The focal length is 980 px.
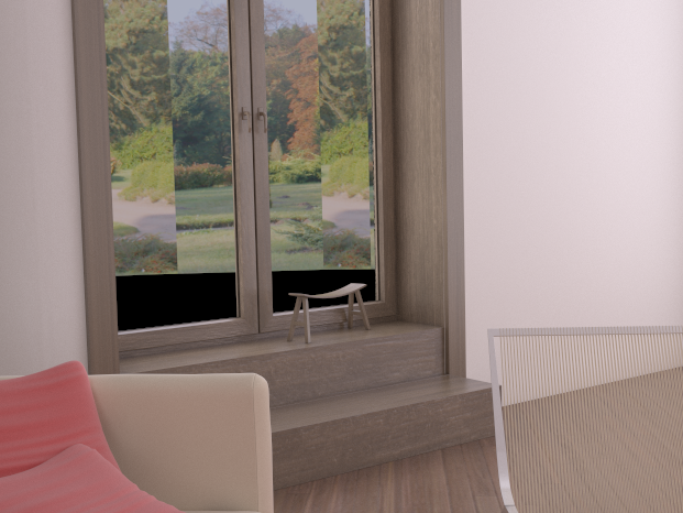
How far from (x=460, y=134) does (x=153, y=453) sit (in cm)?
295

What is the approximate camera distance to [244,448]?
245 cm

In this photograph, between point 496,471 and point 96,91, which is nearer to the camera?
point 96,91

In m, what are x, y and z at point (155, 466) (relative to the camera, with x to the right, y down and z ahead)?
(-0.47, 0.53, 2.47)

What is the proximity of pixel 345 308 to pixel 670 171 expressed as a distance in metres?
2.43

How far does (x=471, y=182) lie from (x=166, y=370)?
6.34 ft

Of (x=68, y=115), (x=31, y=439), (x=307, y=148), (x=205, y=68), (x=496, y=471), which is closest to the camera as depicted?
(x=31, y=439)

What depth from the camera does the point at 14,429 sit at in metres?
2.23

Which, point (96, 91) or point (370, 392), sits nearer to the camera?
point (96, 91)

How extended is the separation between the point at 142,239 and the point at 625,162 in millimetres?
3015

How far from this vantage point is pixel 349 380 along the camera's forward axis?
4653mm

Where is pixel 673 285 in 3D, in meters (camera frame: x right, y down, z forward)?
(2.11, 0.19, 6.19)

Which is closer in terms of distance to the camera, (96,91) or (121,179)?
(96,91)

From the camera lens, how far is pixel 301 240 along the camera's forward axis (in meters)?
4.90

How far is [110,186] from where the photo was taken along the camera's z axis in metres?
3.85

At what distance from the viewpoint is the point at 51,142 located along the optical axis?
3731 mm

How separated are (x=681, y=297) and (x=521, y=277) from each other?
1506mm

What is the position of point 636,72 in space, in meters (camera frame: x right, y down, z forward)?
(1.77, -1.11, 5.86)

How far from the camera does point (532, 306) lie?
17.7 feet

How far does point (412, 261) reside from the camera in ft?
17.0

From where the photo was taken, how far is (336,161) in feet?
16.4

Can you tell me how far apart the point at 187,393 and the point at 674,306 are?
4.52 meters

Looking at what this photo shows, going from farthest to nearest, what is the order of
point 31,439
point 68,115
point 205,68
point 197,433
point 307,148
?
point 307,148, point 205,68, point 68,115, point 197,433, point 31,439
